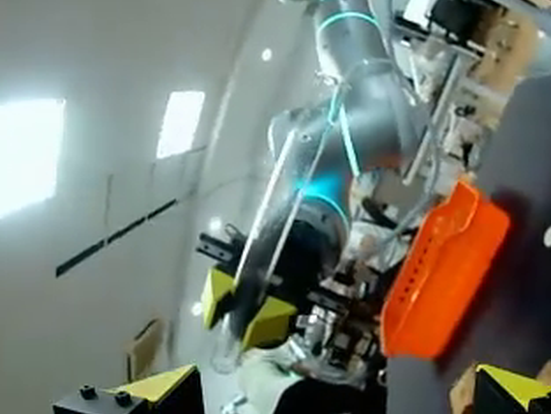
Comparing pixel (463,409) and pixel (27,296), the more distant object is pixel (27,296).
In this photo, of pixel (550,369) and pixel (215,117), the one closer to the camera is pixel (550,369).
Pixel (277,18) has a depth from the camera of 4.22 m.
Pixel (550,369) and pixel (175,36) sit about 3.05 m from each other.
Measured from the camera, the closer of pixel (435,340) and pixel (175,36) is pixel (435,340).
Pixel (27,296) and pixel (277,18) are 3.95 m apart.
